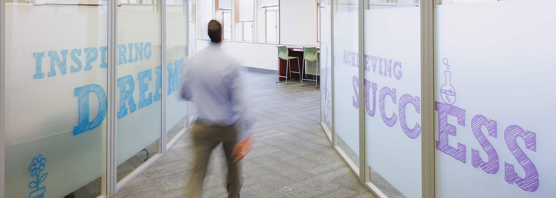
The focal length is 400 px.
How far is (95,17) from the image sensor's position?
8.71 feet

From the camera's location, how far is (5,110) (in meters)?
2.01

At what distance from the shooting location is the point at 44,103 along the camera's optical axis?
226 centimetres

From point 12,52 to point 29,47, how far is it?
11 cm

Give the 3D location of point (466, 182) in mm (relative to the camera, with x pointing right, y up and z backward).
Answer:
(900, -396, -1919)

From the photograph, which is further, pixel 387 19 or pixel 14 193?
pixel 387 19

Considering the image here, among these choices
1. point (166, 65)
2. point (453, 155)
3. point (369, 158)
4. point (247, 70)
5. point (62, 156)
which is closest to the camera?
point (453, 155)

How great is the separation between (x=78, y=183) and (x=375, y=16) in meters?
2.30

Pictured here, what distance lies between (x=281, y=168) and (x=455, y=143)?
1.91 meters

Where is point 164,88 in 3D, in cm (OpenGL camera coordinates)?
(-113, 10, -401)

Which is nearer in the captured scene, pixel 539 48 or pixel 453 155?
pixel 539 48

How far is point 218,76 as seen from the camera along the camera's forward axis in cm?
231

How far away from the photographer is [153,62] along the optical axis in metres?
3.74

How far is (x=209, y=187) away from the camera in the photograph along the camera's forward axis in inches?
125

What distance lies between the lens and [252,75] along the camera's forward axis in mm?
11109

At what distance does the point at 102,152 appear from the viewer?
286 cm

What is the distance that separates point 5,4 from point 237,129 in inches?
51.5

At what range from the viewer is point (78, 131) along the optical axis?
2.57 metres

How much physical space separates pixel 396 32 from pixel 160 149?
2.59 m

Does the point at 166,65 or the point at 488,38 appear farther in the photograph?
the point at 166,65

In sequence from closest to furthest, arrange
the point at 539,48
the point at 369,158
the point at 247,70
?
the point at 539,48 → the point at 369,158 → the point at 247,70

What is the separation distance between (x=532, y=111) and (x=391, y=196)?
1.49 m

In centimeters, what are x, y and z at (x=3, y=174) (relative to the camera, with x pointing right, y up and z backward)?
(-137, -37, -201)
